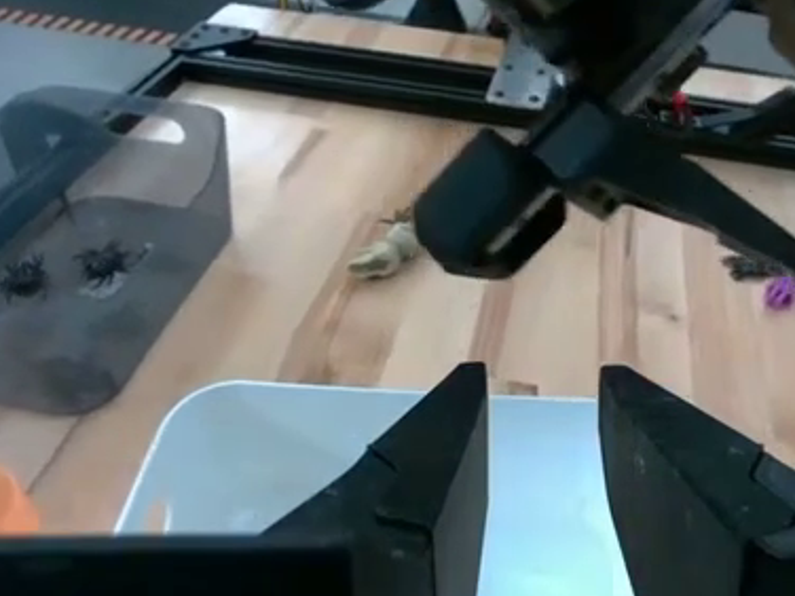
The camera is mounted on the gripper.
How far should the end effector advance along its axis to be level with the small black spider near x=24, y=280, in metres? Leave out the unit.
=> 0.295
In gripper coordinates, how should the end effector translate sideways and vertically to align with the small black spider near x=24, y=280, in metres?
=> 0.295 to the left and 0.091 down
